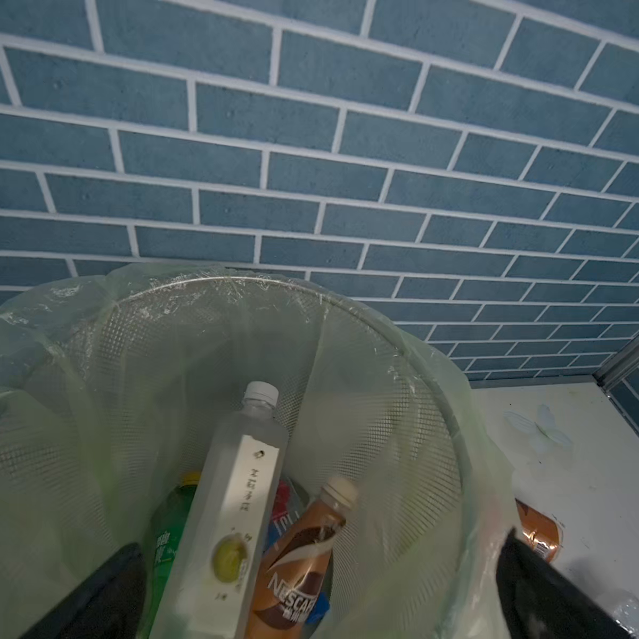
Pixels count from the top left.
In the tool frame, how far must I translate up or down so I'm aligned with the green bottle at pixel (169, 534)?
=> 9.2 inches down
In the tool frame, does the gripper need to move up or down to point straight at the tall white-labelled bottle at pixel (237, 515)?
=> down
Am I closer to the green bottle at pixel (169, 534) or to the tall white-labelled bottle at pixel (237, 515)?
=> tall white-labelled bottle
